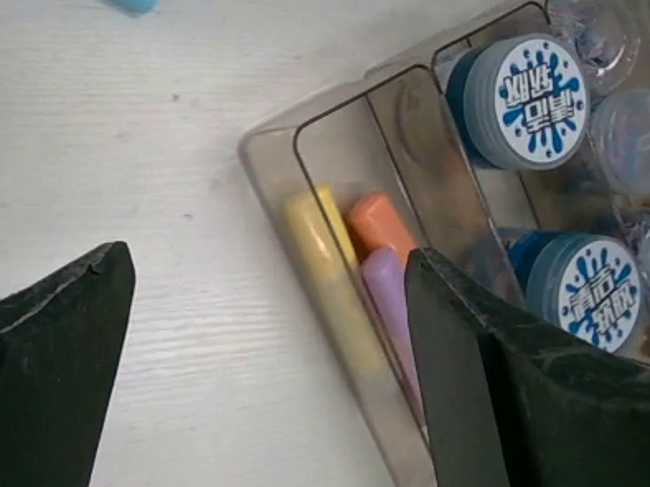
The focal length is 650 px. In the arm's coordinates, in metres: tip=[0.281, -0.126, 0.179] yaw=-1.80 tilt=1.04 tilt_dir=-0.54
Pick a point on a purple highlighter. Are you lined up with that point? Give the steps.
Purple highlighter: at (380, 271)
Spot straight below the gripper: (121, 249)
Gap right in the picture ≈ 0.117 m
Gap up in the picture ≈ -0.011 m
Picture right, in the arm's axes = (cos(yaw), sin(yaw)) = (cos(-1.80), sin(-1.80)) = (-0.227, -0.974)
Picture up, in the arm's axes = (-sin(yaw), cos(yaw)) = (0.974, -0.227)
Move = gap right * picture right + gap up * picture up = 0.117 * (-0.227, -0.974) + (-0.011) * (0.974, -0.227) = (-0.037, -0.111) m
Target = tip + move = (0.281, -0.126) + (-0.037, -0.111) = (0.244, -0.237) m
Length of the move = sqrt((-0.037)^2 + (-0.111)^2) = 0.117 m
Lined up (within 0.02 m)? 0.117 >= 0.02, so no
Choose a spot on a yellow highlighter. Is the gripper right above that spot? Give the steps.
Yellow highlighter: at (358, 345)
Spot straight below the gripper: (121, 249)
Gap right in the picture ≈ 0.116 m
Gap up in the picture ≈ -0.049 m
Picture right, in the arm's axes = (cos(yaw), sin(yaw)) = (cos(-1.80), sin(-1.80)) = (-0.227, -0.974)
Picture up, in the arm's axes = (-sin(yaw), cos(yaw)) = (0.974, -0.227)
Move = gap right * picture right + gap up * picture up = 0.116 * (-0.227, -0.974) + (-0.049) * (0.974, -0.227) = (-0.074, -0.102) m
Target = tip + move = (0.281, -0.126) + (-0.074, -0.102) = (0.207, -0.228) m
Length of the move = sqrt((-0.074)^2 + (-0.102)^2) = 0.126 m
Lined up (within 0.02 m)? 0.126 >= 0.02, so no
